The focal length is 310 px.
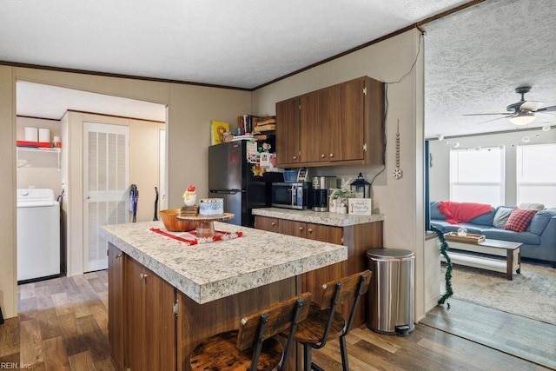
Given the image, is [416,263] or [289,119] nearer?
[416,263]

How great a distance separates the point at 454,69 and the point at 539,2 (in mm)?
1315

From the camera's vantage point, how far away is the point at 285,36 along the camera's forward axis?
2799 mm

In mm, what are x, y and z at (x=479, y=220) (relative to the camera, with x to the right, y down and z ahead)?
(3888, 669, 6000)

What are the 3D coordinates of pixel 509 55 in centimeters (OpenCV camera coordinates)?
(233, -131, 314)

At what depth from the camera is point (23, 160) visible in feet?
15.0

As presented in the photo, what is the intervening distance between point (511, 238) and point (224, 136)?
4807 millimetres

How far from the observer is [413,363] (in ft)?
7.00

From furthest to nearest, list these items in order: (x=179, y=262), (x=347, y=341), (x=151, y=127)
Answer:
(x=151, y=127) > (x=347, y=341) > (x=179, y=262)

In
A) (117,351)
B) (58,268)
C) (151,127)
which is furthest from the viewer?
(151,127)

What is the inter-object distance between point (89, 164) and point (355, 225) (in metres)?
3.84

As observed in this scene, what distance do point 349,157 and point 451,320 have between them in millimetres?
1703

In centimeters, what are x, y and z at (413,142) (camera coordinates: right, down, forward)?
(115, -37, 266)

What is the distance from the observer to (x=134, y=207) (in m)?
4.67

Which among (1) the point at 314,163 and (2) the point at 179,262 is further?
(1) the point at 314,163

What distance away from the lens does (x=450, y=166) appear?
7.47m

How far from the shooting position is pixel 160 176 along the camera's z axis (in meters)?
5.07

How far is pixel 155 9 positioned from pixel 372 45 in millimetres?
1920

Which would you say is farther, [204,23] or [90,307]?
[90,307]

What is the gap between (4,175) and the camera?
119 inches

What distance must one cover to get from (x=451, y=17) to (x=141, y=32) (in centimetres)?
252

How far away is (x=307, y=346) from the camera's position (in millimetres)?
1396

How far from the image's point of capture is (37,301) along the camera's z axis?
10.9ft
